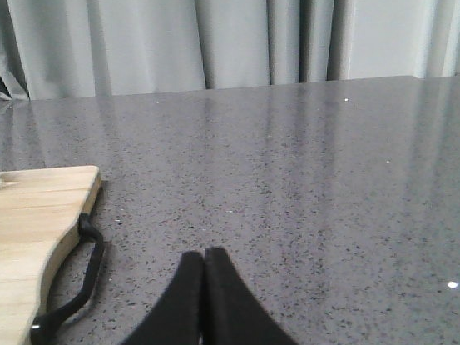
From the fingertips, the distance to the black strap handle at (45,324) comes to 4.9 in.
